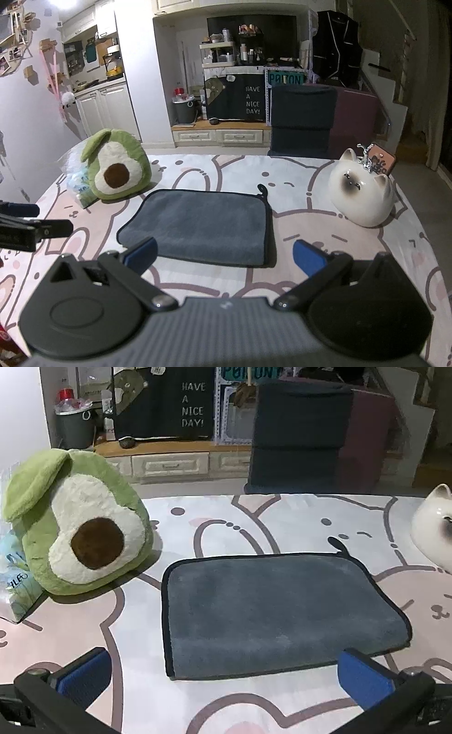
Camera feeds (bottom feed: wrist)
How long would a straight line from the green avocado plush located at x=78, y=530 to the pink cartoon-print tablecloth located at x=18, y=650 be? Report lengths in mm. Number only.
166
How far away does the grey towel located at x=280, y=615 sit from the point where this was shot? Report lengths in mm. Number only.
408
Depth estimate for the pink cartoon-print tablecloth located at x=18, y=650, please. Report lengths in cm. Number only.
35.1
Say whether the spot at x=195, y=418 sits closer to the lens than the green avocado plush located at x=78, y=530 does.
no
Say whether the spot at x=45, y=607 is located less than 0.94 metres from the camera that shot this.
yes
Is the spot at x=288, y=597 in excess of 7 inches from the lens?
yes
